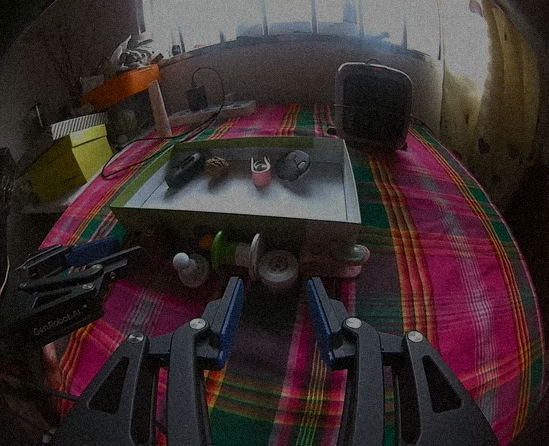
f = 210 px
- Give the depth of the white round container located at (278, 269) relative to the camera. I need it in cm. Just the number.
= 13.5
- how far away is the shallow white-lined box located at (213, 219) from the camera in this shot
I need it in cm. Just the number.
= 15.7
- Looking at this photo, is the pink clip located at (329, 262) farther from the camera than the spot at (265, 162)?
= No.
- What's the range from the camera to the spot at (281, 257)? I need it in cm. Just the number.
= 14.2
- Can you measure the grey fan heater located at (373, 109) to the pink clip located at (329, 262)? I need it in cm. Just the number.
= 23.9
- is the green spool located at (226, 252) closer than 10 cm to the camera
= No.
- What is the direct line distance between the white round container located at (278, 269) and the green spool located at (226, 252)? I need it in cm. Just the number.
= 3.8
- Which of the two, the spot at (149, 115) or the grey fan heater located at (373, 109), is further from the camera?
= spot at (149, 115)
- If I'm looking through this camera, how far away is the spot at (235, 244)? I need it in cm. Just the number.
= 14.6
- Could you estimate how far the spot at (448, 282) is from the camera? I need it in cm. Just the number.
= 12.7
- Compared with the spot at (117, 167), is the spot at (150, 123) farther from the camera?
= Yes.
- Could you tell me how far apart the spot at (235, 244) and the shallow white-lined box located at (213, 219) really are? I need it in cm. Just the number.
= 2.8
